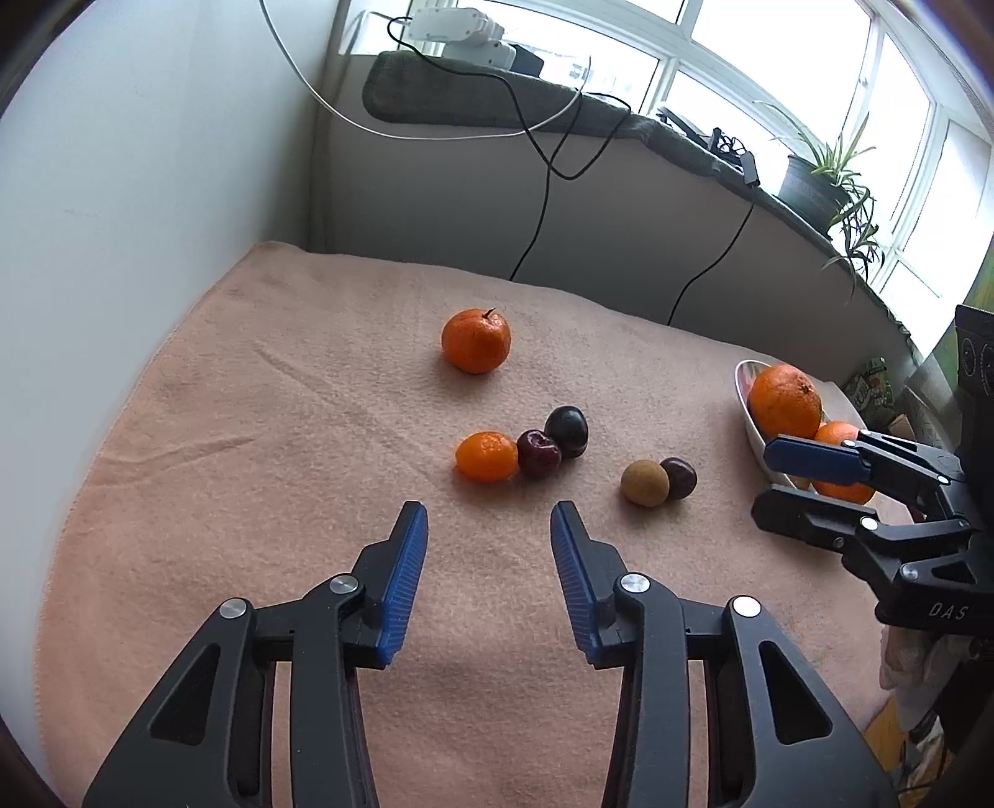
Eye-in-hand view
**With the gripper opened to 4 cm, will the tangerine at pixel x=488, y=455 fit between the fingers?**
Yes.

